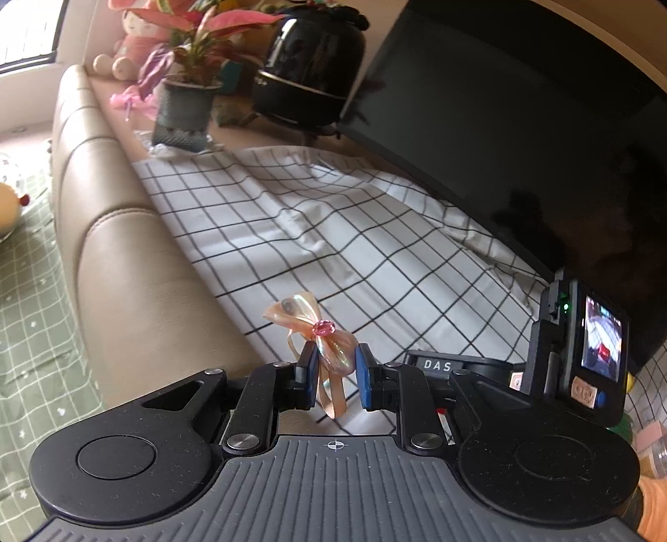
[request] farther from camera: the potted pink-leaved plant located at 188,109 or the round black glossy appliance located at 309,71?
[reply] the round black glossy appliance
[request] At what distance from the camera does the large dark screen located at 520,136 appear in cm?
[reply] about 38.6 cm
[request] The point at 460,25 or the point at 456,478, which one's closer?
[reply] the point at 456,478
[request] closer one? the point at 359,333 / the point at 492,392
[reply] the point at 492,392
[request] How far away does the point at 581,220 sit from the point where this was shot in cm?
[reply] about 36.3 cm
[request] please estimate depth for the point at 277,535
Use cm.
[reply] about 3.5 cm
